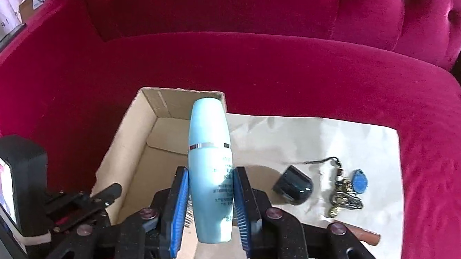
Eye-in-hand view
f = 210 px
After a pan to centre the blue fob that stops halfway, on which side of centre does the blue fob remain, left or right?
right
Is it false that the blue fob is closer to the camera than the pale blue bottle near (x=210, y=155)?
yes
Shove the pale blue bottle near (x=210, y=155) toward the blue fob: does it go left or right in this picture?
right
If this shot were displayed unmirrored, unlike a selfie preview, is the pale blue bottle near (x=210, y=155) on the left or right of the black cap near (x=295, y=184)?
left
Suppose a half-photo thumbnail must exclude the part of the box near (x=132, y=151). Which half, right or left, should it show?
right
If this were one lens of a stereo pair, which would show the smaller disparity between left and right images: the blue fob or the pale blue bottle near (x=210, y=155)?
the blue fob
